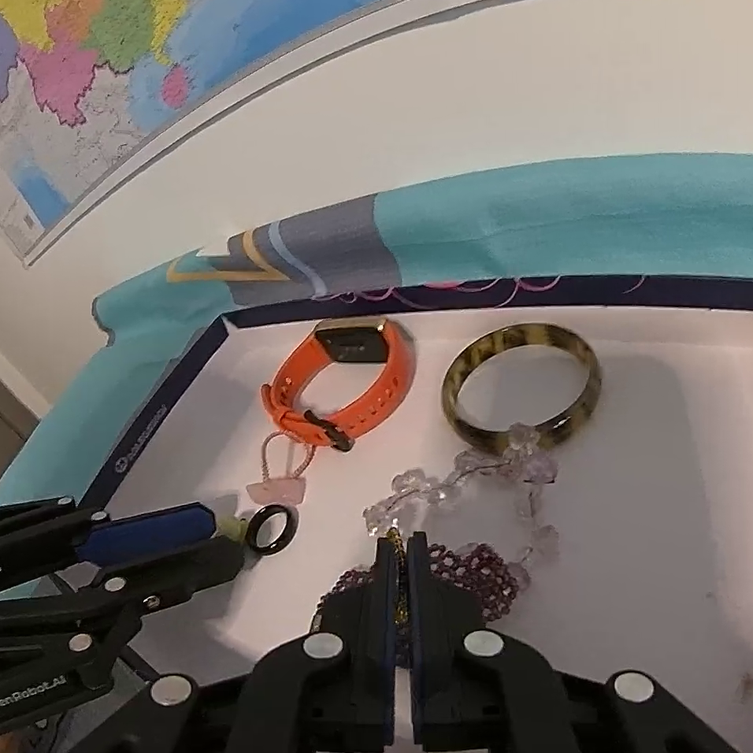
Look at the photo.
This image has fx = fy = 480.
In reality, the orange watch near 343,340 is 0.07 metres wide.
